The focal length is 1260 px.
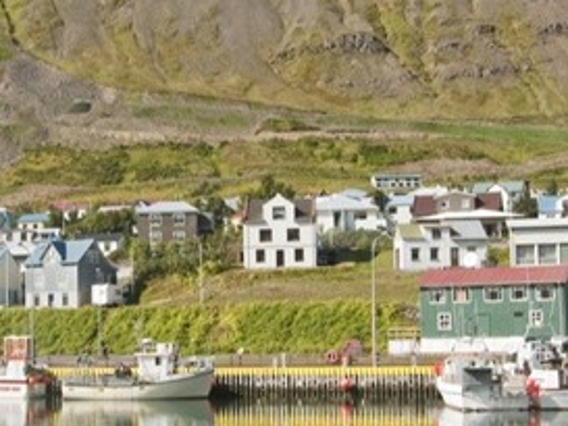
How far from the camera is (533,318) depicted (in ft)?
253

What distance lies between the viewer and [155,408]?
2657 inches

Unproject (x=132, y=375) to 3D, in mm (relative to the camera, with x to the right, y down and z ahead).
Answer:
(-8730, 9343, 72148)

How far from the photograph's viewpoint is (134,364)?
255 ft

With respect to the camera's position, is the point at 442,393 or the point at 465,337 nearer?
the point at 442,393

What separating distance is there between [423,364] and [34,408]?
22.5 m

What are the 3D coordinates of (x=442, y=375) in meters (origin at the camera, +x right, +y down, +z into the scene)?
(8.04, 8.32, 65.68)

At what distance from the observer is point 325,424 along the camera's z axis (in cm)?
5830

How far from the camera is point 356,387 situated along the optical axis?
228ft

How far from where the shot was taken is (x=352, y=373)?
69.9 metres

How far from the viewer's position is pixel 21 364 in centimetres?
7244

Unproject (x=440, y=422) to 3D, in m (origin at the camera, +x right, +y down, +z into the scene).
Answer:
(7.08, 9.61, 58.64)

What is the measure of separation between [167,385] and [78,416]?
7417 mm

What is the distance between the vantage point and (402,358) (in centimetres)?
7620

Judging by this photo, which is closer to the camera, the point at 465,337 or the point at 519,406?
the point at 519,406

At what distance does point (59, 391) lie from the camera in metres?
74.0

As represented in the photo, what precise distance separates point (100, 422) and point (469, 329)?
1059 inches

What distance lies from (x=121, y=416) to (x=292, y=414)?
8589 mm

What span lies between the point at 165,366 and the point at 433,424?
18.8m

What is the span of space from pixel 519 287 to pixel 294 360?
14.2m
